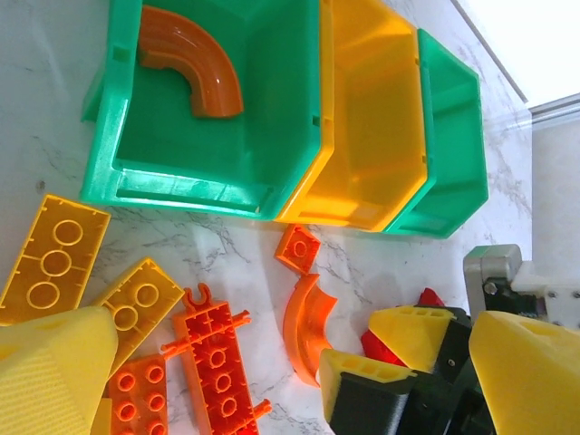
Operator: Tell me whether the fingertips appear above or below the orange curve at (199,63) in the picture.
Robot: below
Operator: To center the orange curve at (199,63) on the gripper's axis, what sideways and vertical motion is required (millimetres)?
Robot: 65 millimetres to the left, then 45 millimetres up
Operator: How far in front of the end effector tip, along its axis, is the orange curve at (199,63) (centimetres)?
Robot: 18.9 centimetres
